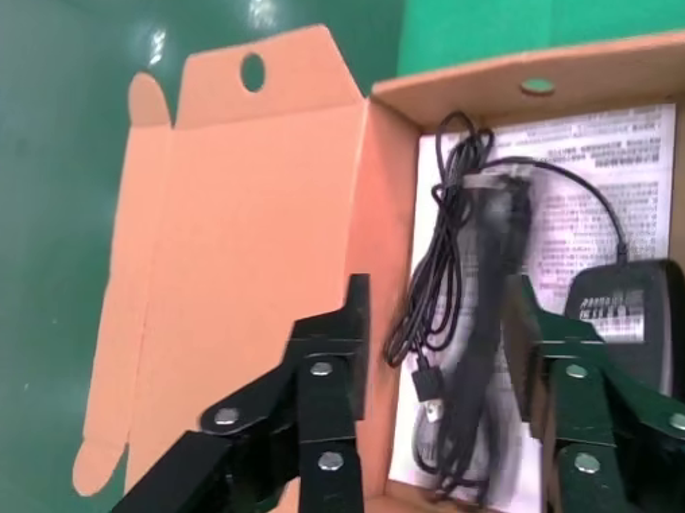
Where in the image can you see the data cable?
(479, 304)

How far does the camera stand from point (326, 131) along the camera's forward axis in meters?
0.340

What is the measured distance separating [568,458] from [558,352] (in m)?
0.035

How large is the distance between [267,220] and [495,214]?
13.8cm

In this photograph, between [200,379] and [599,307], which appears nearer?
[599,307]

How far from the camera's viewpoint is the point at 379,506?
31.0 cm

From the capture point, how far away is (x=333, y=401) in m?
0.109

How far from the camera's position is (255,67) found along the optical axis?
15.88 inches

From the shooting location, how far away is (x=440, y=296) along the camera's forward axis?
1.061ft

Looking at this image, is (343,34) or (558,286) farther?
(343,34)

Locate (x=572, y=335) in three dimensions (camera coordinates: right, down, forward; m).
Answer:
(0.053, 0.018, 0.129)

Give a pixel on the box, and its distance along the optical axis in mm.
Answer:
(438, 329), 319 mm

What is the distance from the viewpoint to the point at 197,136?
0.423 metres

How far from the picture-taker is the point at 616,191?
26.5 cm

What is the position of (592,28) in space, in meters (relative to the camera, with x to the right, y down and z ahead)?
(0.125, -0.114, 0.286)

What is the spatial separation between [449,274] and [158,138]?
0.256 meters

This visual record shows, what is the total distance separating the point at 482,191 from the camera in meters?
0.312

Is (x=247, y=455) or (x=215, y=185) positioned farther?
(x=215, y=185)
